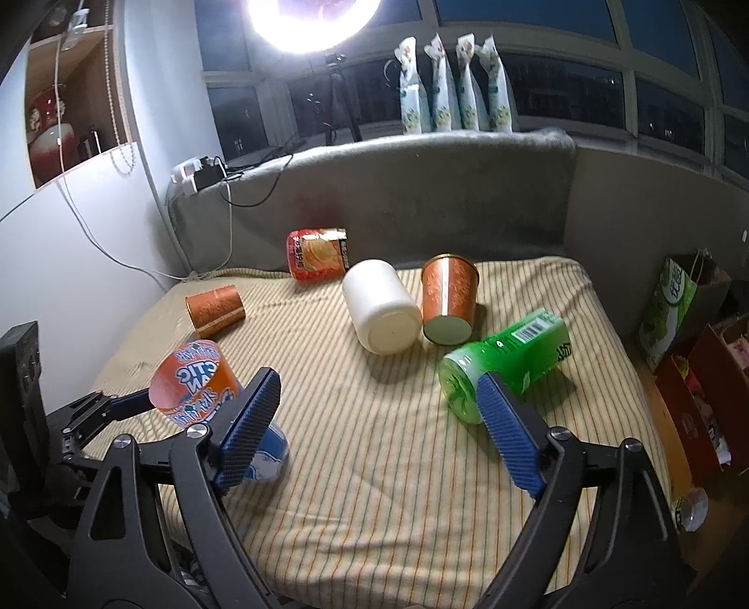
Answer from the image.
(1) Jaw opening for the copper cup @ (448,276), in centimetres? Just the number.
Solution: 6
(2) Jaw opening for the white cup @ (386,315), in centimetres? Just the number.
Solution: 7
(3) At what distance from the camera does the white cup @ (386,315) appear, in centimetres? Just the number.
Solution: 28
(4) Estimate the physical length of the white cup @ (386,315) from the picture. (Unit: centimetres) Just the number.
Solution: 11
